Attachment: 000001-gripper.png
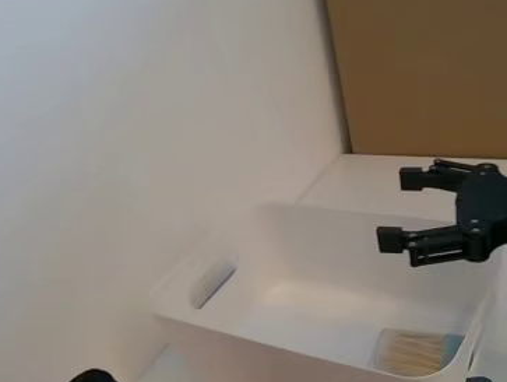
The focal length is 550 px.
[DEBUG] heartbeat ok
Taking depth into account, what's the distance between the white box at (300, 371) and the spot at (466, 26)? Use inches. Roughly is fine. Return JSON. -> {"answer_in": 23}
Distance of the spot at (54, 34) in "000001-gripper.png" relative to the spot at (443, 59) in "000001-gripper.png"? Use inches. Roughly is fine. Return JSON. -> {"answer_in": 21}
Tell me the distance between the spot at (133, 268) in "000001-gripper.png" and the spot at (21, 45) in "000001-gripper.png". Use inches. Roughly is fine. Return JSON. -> {"answer_in": 9}
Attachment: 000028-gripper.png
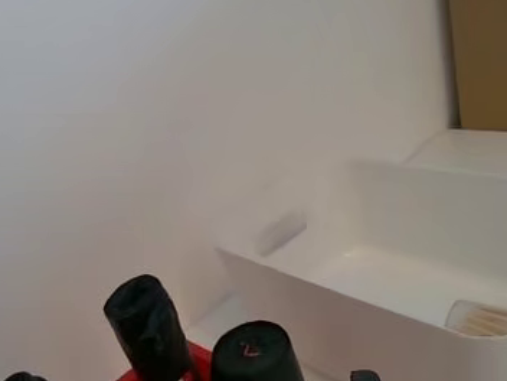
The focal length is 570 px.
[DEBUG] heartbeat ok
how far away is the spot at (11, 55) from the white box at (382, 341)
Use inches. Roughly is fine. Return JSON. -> {"answer_in": 14}
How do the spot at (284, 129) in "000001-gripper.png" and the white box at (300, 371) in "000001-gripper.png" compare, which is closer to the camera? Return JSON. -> {"answer": "white box at (300, 371) in \"000001-gripper.png\""}
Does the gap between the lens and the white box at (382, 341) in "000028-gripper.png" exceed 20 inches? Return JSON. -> {"answer": false}
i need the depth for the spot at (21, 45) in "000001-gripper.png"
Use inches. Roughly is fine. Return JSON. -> {"answer_in": 19}
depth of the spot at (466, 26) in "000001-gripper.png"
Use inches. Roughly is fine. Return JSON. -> {"answer_in": 30}
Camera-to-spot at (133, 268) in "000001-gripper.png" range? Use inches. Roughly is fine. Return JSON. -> {"answer_in": 24}
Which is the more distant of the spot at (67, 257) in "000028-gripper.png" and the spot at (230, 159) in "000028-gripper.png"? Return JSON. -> {"answer": "spot at (230, 159) in \"000028-gripper.png\""}
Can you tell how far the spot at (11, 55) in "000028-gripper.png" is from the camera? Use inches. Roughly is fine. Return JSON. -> {"answer_in": 18}
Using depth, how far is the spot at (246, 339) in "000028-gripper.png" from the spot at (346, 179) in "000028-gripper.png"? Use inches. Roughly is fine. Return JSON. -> {"answer_in": 14}
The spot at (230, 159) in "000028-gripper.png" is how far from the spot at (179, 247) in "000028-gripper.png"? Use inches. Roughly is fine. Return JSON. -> {"answer_in": 4}
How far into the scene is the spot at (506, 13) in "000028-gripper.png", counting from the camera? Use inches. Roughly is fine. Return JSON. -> {"answer_in": 32}
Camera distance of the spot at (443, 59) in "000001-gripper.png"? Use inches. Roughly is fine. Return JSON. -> {"answer_in": 32}
